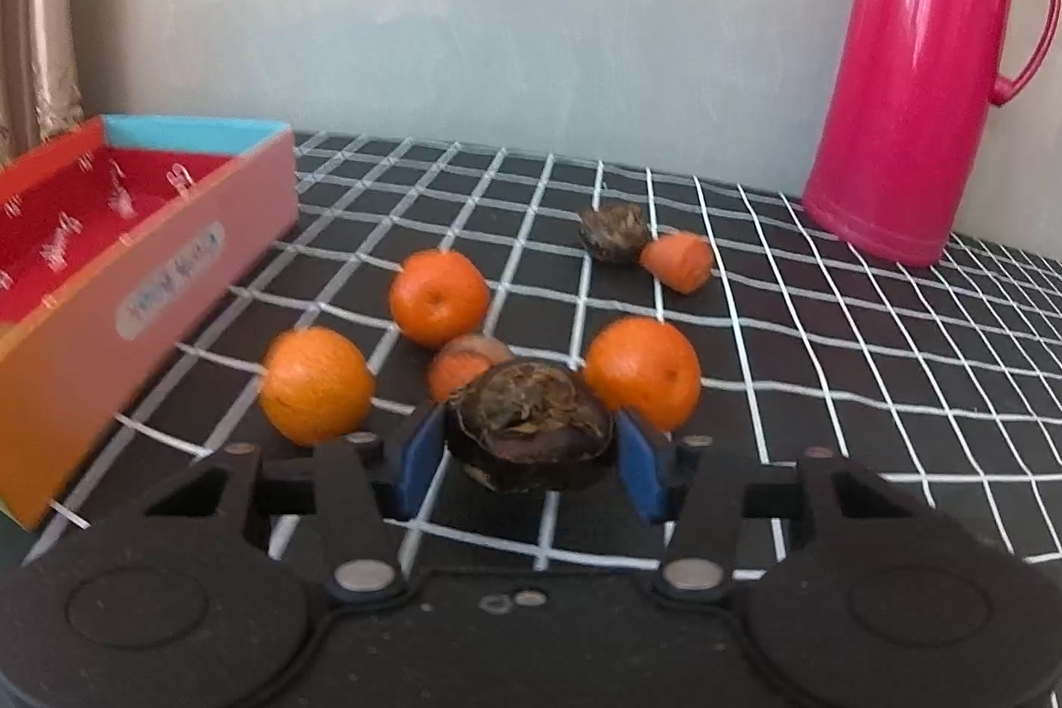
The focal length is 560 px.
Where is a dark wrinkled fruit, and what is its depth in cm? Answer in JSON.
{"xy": [522, 428], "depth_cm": 12.5}
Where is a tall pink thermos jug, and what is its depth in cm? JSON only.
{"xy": [917, 84], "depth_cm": 30.9}
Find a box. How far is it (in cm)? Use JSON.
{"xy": [89, 299], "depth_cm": 14.6}
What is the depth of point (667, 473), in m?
0.095
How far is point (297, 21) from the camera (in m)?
0.448
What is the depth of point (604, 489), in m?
0.178
